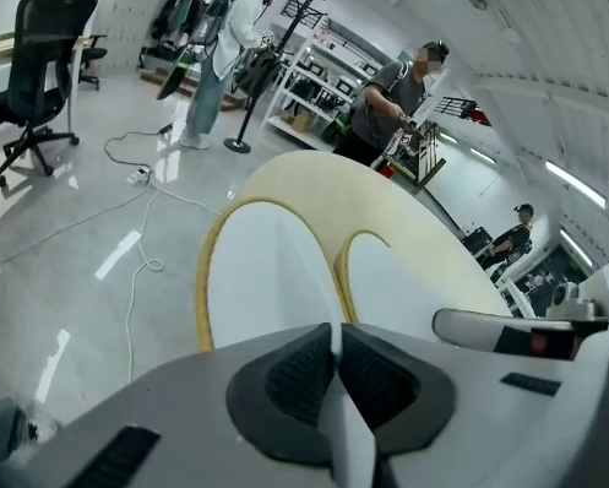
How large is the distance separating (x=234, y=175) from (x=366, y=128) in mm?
1188

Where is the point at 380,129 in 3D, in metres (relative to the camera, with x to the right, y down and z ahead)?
(0.537, -0.850, 1.143)

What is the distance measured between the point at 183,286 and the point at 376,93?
1.581m

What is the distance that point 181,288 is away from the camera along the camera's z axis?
84.4cm

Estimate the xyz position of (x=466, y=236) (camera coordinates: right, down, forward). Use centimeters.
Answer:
(455.9, -18.3, 406.2)

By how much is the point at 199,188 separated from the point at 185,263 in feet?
2.135

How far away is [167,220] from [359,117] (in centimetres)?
147.0

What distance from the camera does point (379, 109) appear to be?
96.3cm

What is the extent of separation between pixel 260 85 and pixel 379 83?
3.878 ft

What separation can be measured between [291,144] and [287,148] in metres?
0.296

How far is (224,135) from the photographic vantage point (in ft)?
6.508

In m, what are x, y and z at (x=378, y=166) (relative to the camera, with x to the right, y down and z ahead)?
(0.902, -0.983, 2.078)

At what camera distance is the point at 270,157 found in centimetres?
214.0

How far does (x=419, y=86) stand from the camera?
3.032 feet

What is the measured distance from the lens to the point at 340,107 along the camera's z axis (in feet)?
8.041

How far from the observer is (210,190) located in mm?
1342

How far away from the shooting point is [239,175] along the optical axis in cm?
162.8

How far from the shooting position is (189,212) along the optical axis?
113.5cm
